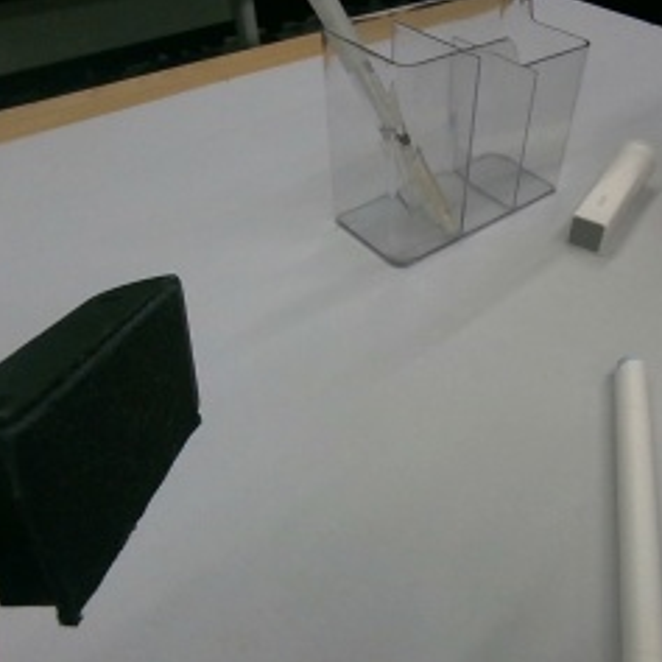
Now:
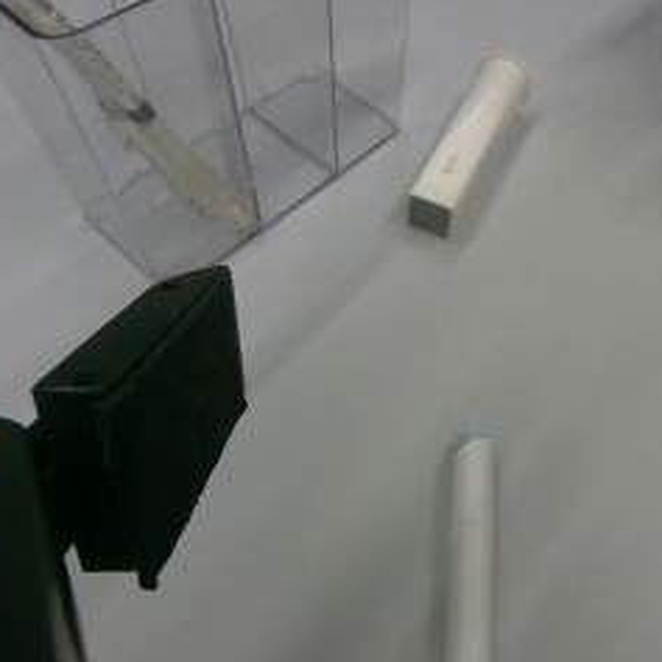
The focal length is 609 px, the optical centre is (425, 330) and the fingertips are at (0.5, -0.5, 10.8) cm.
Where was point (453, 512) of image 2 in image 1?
[618, 405]
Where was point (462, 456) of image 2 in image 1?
[622, 369]
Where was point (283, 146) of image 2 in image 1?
[475, 193]
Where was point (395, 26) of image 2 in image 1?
[566, 114]
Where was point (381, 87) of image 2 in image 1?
[549, 160]
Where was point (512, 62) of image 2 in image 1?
[644, 146]
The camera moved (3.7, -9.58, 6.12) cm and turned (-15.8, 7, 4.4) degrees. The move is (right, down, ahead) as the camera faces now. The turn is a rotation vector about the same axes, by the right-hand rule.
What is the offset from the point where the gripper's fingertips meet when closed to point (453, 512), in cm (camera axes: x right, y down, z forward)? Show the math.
Same point in image 1: (618, 405)
Lens distortion: small
With the camera's turn undone = (618, 405) rotated by (15.8, -7, -4.4) degrees = (538, 224)
Parallax in y = 224 - 512 = -288 px
Pixels from centre = 224 - 330 = -106 px
Depth = (focal length * move down - pixels from centre * move ahead) / parallax = (609 * (-9.58) - (-106) * 6.12) / (-288) = (-5834.22 - (-648.72)) / (-288) = -5185.5 / (-288) = 18.0 cm
Right of the camera = (x - centre x) * depth / focal length = (453 - 425) * 18.0 / 609 = 0.8 cm
Down from the camera = (y - centre y) * depth / focal length = (512 - 330) * 18.0 / 609 = 5.4 cm
Offset = (right, down, depth) - fingertips = (0.8, 5.4, 18.0) - (0.5, -0.5, 10.8) = (0.3, 5.9, 7.2) cm
Between the fingers? no
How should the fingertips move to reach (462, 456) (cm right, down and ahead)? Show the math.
Same point in image 1: (622, 369)
Lens distortion: small
With the camera's turn undone = (622, 369) rotated by (15.8, -7, -4.4) degrees = (542, 188)
Parallax in y = 188 - 456 = -268 px
Pixels from centre = 188 - 330 = -142 px
Depth = (focal length * move down - pixels from centre * move ahead) / parallax = (609 * (-9.58) - (-142) * 6.12) / (-268) = (-5834.22 - (-869.04)) / (-268) = -4965.18 / (-268) = 18.5 cm
Right of the camera = (x - centre x) * depth / focal length = (462 - 425) * 18.5 / 609 = 1.1 cm
Down from the camera = (y - centre y) * depth / focal length = (456 - 330) * 18.5 / 609 = 3.8 cm
Offset = (right, down, depth) - fingertips = (1.1, 3.8, 18.5) - (0.5, -0.5, 10.8) = (0.6, 4.3, 7.7) cm
Between the fingers? no
